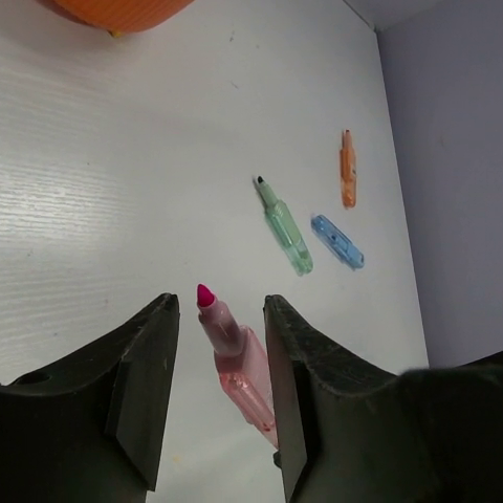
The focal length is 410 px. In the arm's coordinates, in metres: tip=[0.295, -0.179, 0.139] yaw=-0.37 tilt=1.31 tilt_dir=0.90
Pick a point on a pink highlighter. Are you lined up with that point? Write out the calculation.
Pink highlighter: pixel (241, 362)
Going straight down, the gripper lands at: (54, 329)
Gap right in the picture ≈ 0.009 m
Gap up in the picture ≈ -0.021 m
Picture right, in the arm's axes = (cos(yaw), sin(yaw)) = (cos(-0.37), sin(-0.37)) = (0.932, -0.362)
Picture up, in the arm's axes = (-sin(yaw), cos(yaw)) = (0.362, 0.932)
Move = gap right · picture right + gap up · picture up = 0.009 · (0.932, -0.362) + (-0.021) · (0.362, 0.932) = (0.001, -0.023) m
New position = tip + move = (0.295, -0.179) + (0.001, -0.023) = (0.296, -0.202) m
Length of the move = √(0.001² + (-0.023)²) = 0.023 m
Lined up (within 0.02 m)? 0.023 ≥ 0.02, so no
